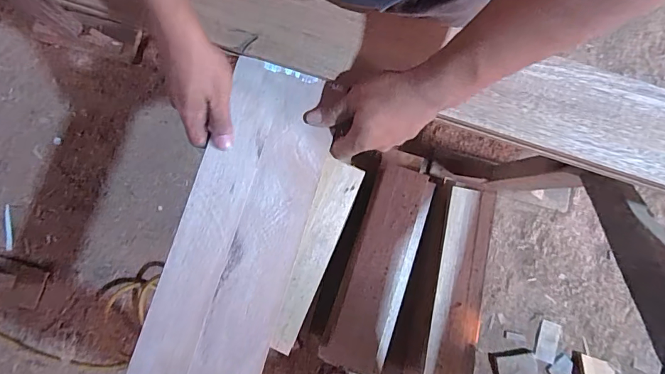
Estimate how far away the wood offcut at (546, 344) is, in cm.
114.4
